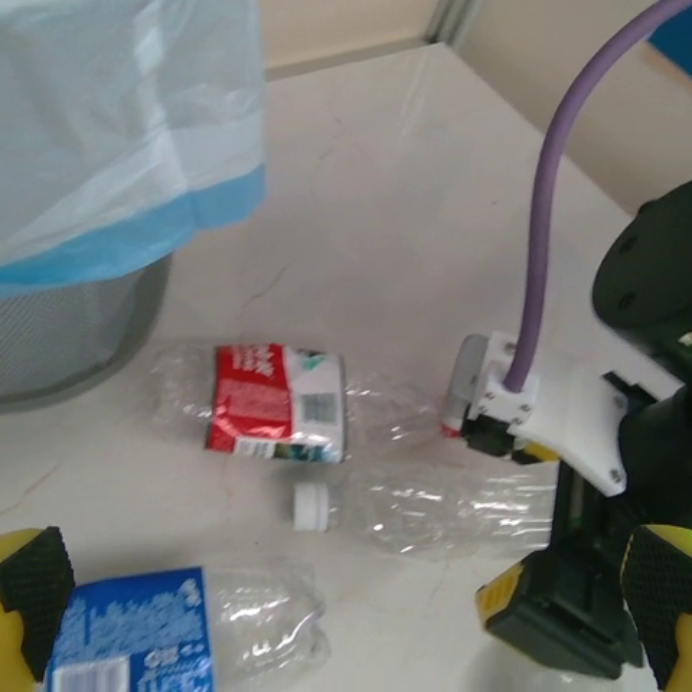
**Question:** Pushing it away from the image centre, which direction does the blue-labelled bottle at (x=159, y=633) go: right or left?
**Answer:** Left.

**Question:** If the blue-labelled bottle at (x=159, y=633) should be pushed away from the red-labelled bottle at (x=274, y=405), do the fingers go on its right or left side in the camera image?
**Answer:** Right.

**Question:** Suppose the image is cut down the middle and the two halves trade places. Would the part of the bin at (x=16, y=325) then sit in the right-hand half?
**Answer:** Yes.

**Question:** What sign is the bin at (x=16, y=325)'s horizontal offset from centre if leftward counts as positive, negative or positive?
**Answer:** Positive.

